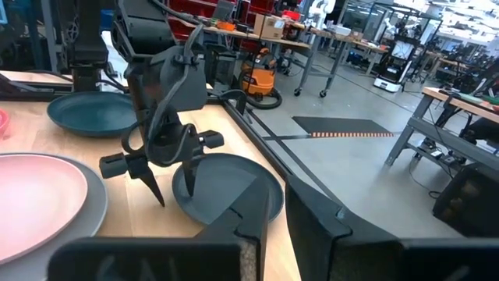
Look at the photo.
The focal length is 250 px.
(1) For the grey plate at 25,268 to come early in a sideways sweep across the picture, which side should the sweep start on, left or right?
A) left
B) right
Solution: A
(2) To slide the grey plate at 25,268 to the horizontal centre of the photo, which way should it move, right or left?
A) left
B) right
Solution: B
